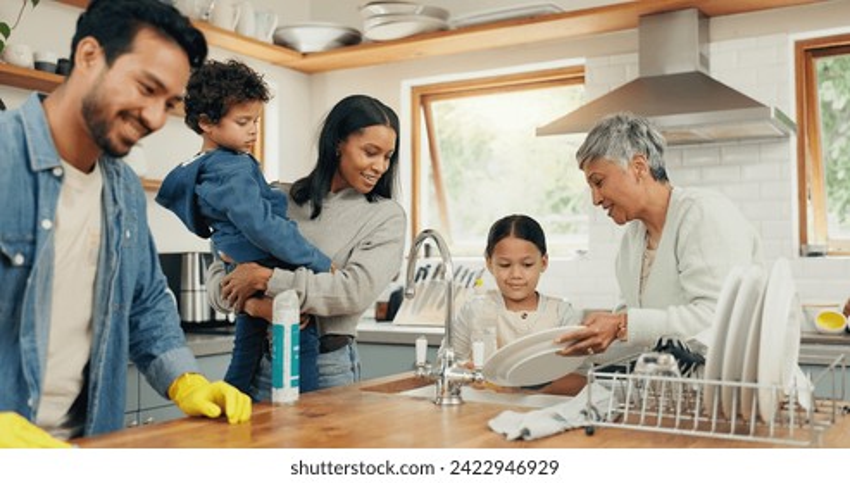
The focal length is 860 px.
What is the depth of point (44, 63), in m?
3.287
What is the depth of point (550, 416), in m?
1.471
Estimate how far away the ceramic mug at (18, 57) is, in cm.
319.5
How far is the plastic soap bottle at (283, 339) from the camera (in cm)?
169.1
